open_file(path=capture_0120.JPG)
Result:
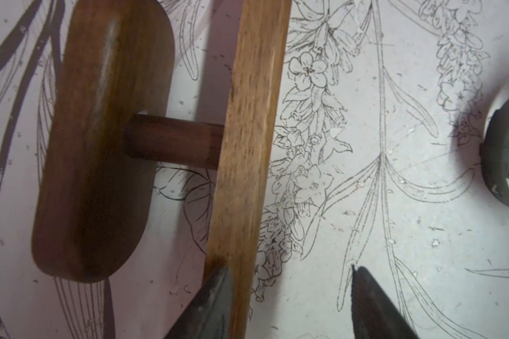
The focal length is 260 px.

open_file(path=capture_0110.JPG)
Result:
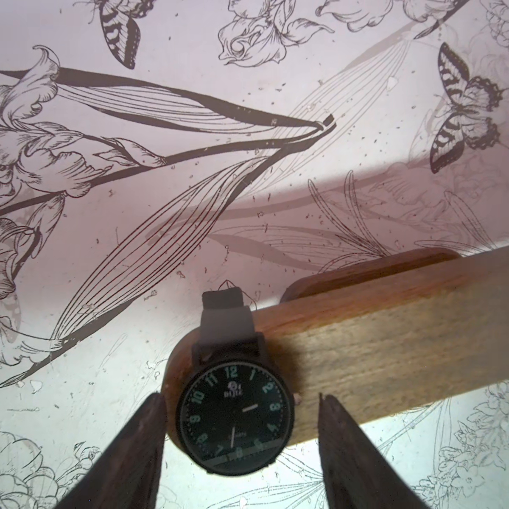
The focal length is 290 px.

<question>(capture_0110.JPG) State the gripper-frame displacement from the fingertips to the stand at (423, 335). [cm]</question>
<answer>Right: 7.0 centimetres, up: 1.0 centimetres, forward: 2.3 centimetres.</answer>
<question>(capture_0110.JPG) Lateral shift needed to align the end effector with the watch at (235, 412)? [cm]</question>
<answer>Left: 0.3 centimetres.</answer>
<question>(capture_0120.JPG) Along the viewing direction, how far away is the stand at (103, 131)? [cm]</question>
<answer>10.6 centimetres.</answer>
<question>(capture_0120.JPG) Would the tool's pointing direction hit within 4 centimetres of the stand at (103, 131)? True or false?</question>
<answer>False.</answer>
